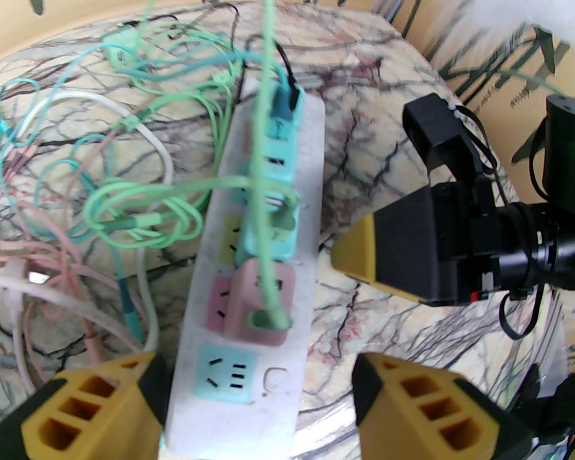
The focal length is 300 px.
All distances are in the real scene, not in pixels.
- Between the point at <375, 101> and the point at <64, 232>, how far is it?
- Approx. 0.362 meters.
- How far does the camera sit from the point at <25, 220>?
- Approx. 0.180 meters.
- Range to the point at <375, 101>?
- Approx. 0.336 meters.
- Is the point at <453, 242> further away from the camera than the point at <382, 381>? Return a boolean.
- True
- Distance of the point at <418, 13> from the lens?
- Approx. 0.452 meters.
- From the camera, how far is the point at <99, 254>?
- Approx. 0.190 meters.
